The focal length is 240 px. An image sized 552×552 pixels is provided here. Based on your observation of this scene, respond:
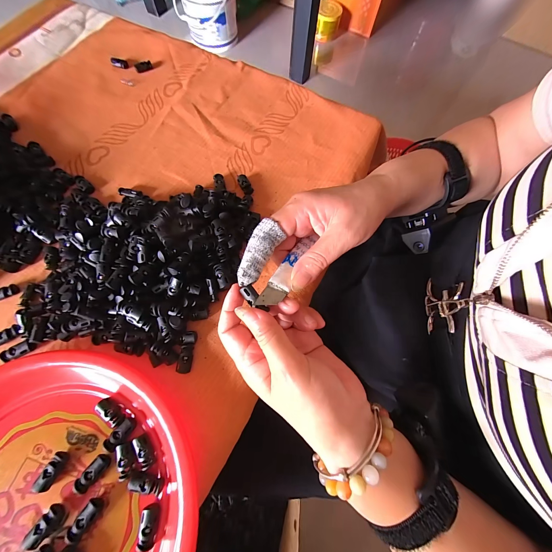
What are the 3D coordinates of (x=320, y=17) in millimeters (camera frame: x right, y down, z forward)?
(214, -1231, 1139)

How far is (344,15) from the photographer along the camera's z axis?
1223 millimetres

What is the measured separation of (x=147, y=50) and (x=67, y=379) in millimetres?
503

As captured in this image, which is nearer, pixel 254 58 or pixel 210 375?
pixel 210 375

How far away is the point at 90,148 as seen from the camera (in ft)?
1.11

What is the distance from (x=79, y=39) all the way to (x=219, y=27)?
0.96 m

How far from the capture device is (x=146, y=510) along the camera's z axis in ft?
0.66

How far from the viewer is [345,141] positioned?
0.35m

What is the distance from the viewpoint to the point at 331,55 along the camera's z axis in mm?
1281

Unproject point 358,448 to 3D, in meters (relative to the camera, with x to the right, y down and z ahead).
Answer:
(0.054, 0.113, 0.157)

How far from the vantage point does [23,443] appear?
21.8 cm

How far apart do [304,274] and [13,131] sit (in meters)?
0.47

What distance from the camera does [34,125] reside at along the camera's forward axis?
1.129 ft

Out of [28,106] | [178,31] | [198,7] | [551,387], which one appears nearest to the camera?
[551,387]

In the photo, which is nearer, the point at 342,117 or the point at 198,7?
the point at 342,117

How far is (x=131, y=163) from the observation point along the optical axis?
1.082 feet

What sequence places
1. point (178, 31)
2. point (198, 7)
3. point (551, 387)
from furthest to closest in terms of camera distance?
point (178, 31), point (198, 7), point (551, 387)

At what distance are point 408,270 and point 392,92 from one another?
1.79 metres

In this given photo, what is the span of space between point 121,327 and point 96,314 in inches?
1.07

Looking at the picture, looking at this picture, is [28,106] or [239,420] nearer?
[239,420]

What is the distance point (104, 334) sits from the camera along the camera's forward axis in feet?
0.81

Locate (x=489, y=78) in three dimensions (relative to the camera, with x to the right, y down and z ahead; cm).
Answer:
(125.9, -116.7, 141.3)

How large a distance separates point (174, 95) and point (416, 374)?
1.648ft
